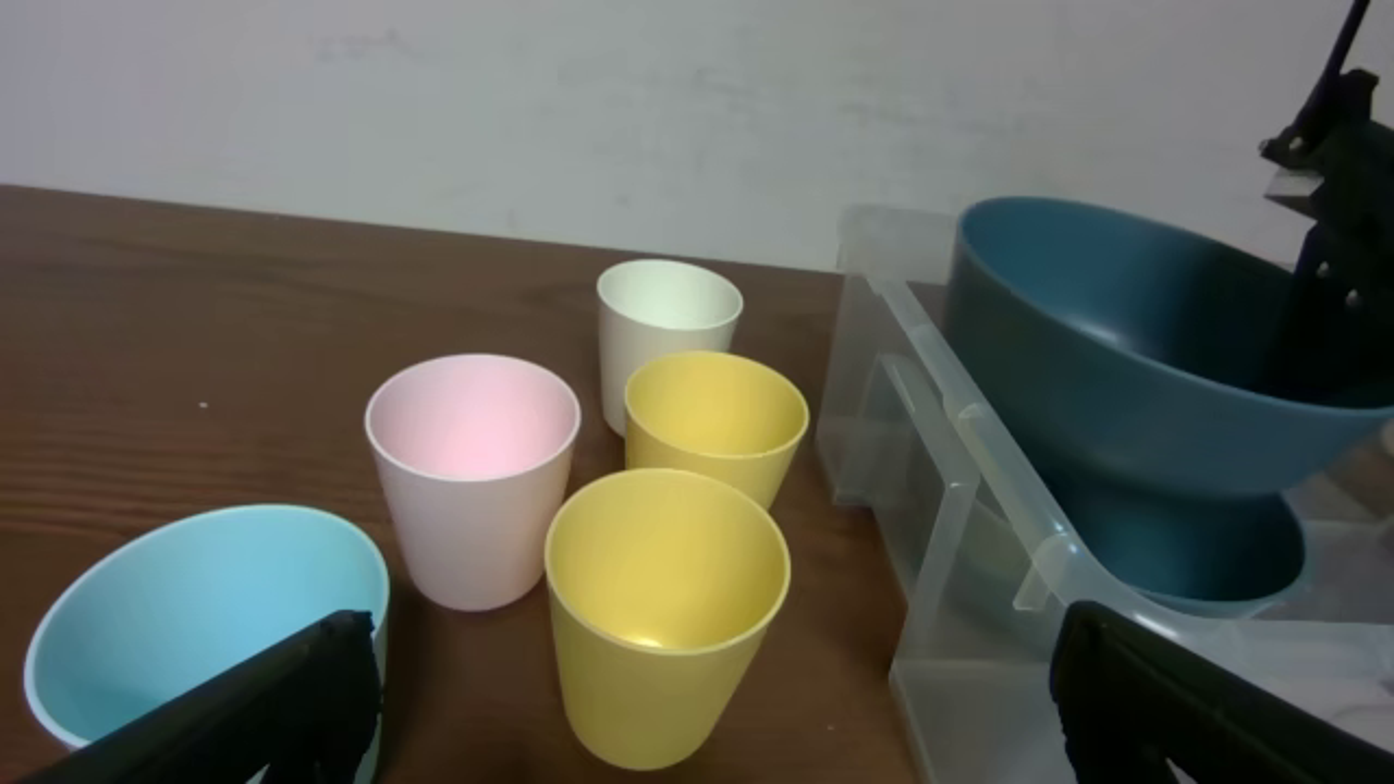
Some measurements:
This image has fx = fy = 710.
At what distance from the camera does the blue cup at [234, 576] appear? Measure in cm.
20.8 cm, roughly.
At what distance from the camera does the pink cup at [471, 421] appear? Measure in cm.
29.5 cm, roughly.
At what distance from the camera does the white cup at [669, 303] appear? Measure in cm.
39.0 cm, roughly.
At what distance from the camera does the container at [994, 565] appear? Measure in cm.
20.0 cm, roughly.
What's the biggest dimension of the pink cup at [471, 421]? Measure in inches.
I'd put the pink cup at [471, 421] at 3.9 in.
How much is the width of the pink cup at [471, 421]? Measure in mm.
It measures about 62 mm.
